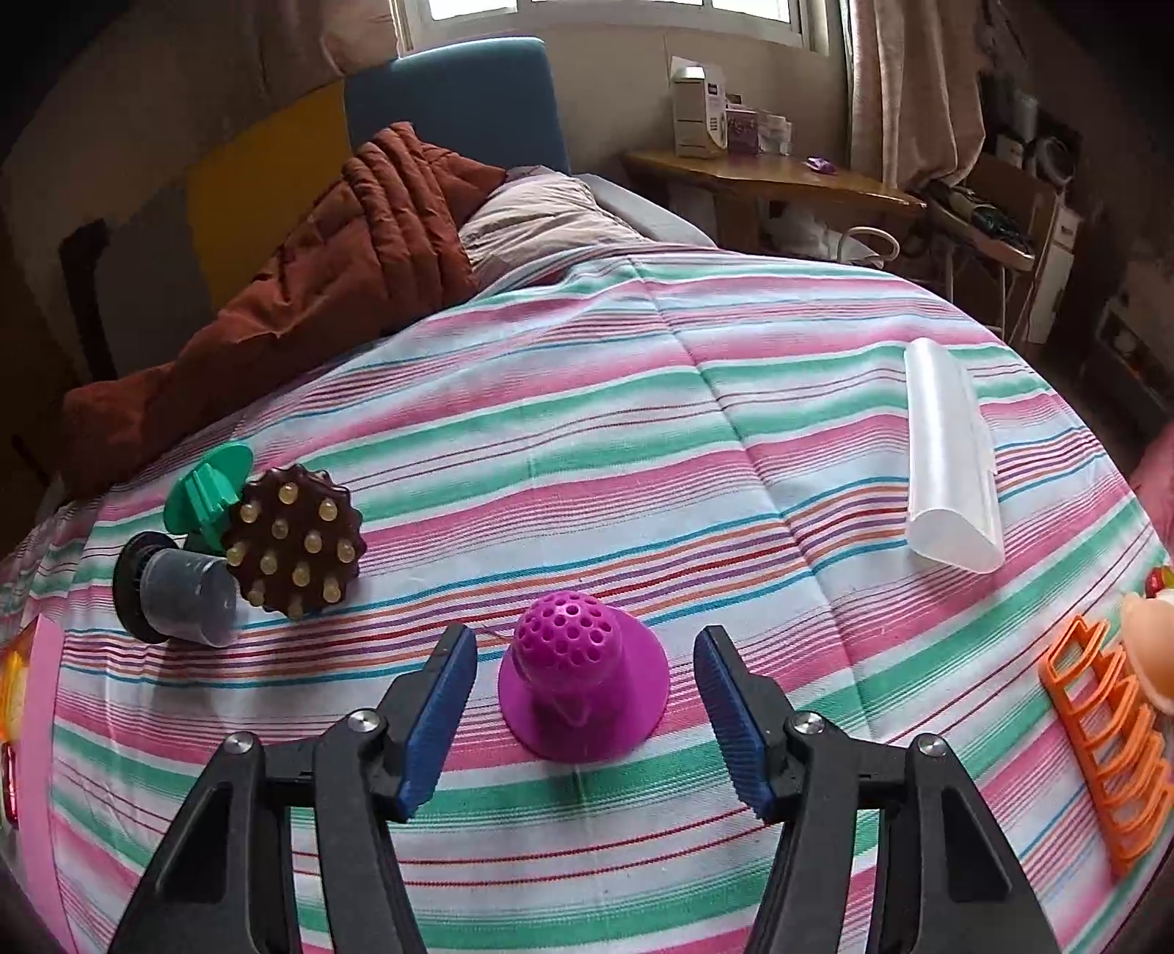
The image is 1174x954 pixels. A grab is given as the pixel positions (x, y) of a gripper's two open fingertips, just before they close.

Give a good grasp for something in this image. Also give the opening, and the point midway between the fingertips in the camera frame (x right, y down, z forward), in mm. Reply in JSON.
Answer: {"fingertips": [[233, 624], [365, 476]], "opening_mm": 87, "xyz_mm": [-118, 14, 158]}

